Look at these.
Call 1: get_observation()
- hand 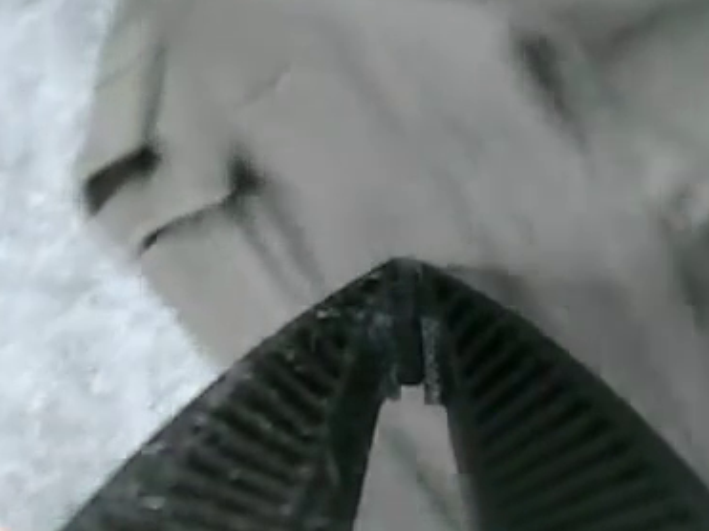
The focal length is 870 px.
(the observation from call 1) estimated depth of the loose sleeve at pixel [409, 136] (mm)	124
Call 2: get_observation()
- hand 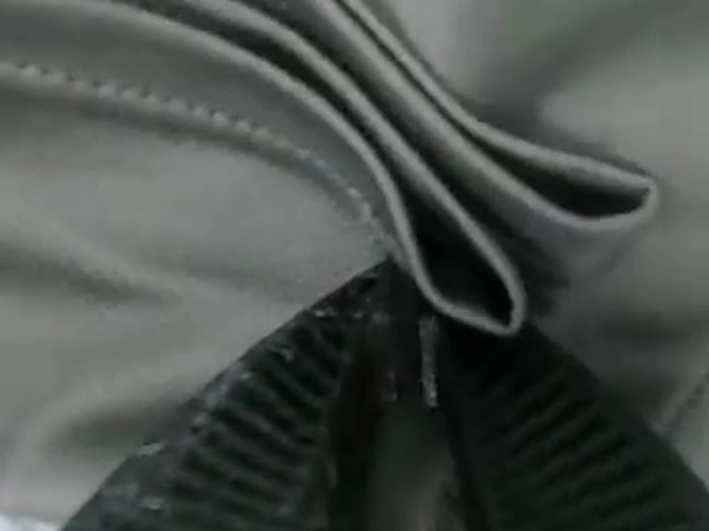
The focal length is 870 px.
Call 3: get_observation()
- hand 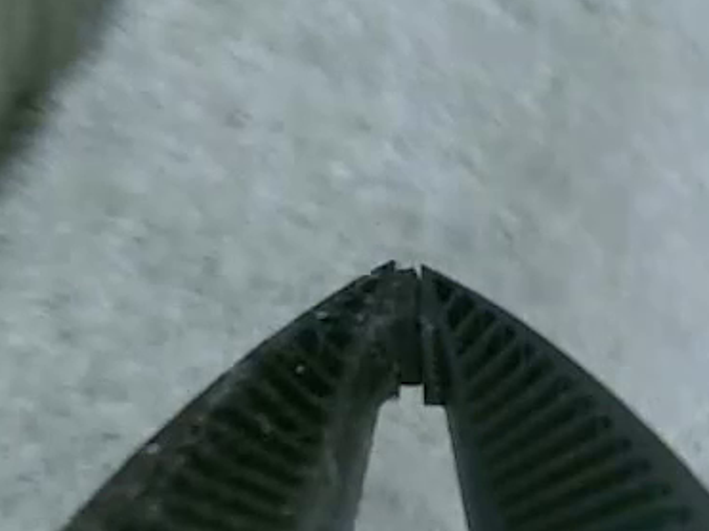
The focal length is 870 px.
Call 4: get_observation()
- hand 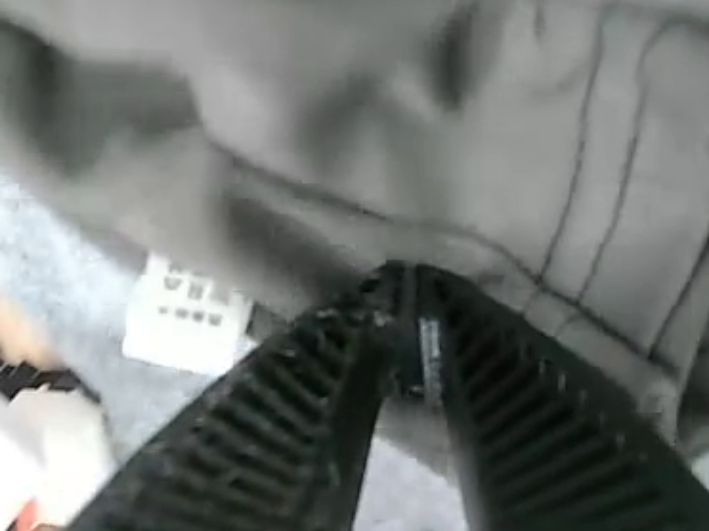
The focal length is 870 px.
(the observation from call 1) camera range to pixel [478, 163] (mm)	125
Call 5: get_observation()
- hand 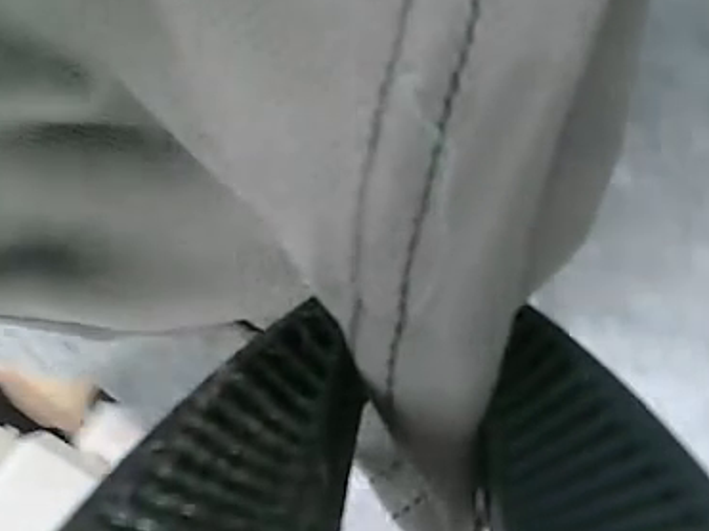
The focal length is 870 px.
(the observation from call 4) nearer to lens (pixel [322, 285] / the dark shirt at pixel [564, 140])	dark shirt at pixel [564, 140]
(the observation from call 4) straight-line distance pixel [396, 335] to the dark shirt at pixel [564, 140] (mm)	38
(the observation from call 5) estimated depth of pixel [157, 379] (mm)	245
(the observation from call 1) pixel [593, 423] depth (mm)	98
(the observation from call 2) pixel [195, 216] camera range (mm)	122
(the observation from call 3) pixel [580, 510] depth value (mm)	88
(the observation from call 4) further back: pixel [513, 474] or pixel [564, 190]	pixel [564, 190]
